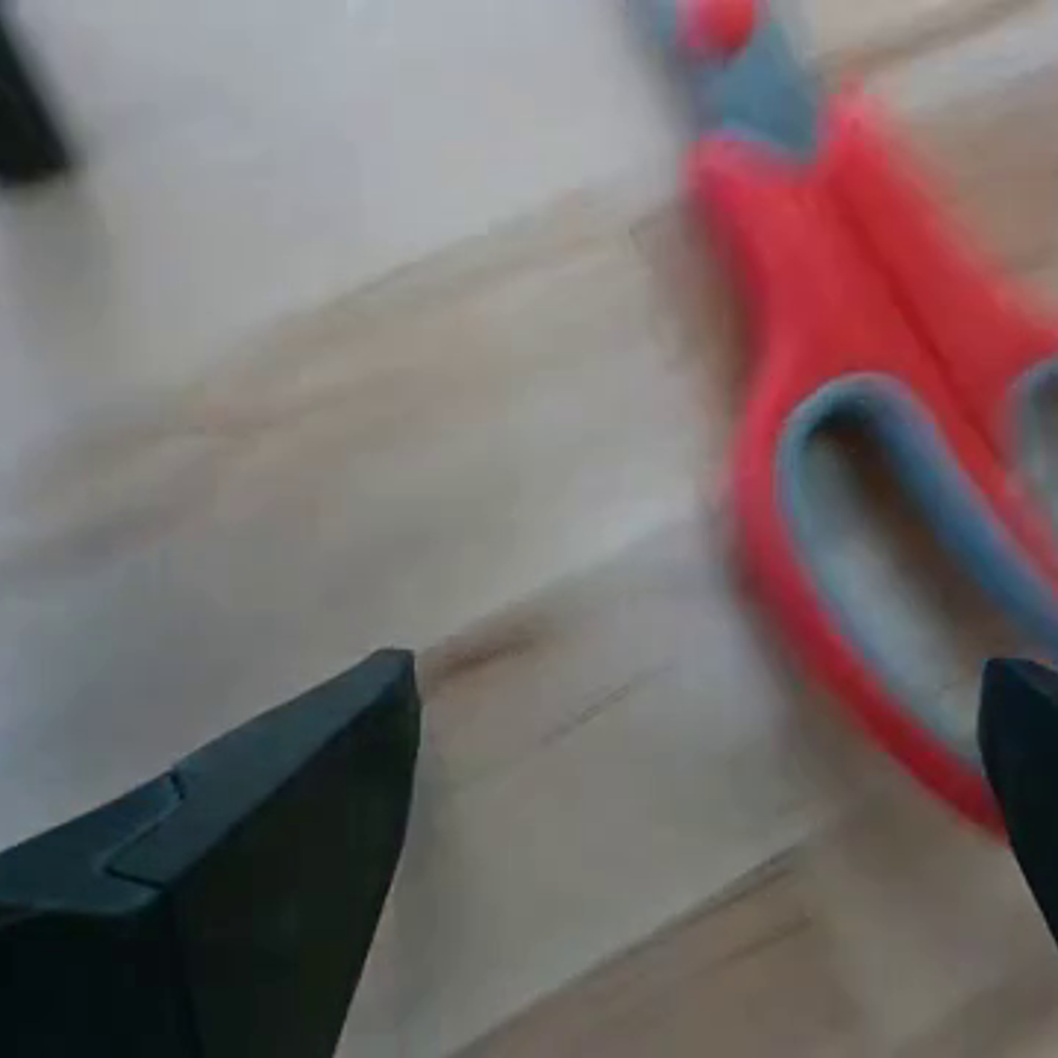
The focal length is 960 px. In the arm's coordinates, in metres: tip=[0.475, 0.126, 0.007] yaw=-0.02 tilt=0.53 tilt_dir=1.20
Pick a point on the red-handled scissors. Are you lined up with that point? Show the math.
Red-handled scissors: at (912, 354)
Going straight down, the gripper lands at: (692, 701)
Gap right in the picture ≈ 0.025 m
Gap up in the picture ≈ 0.044 m
Picture right, in the arm's axes = (cos(yaw), sin(yaw)) = (cos(-0.02), sin(-0.02)) = (1.000, -0.020)
Picture up, in the arm's axes = (-sin(yaw), cos(yaw)) = (0.020, 1.000)
Move = gap right · picture right + gap up · picture up = 0.025 · (1.000, -0.020) + 0.044 · (0.020, 1.000) = (0.026, 0.043) m
Target = tip + move = (0.475, 0.126) + (0.026, 0.043) = (0.501, 0.169) m
Distance to move = √(0.026² + 0.043²) = 0.050 m
Lined up (within 0.02 m)? 0.050 ≥ 0.02, so no
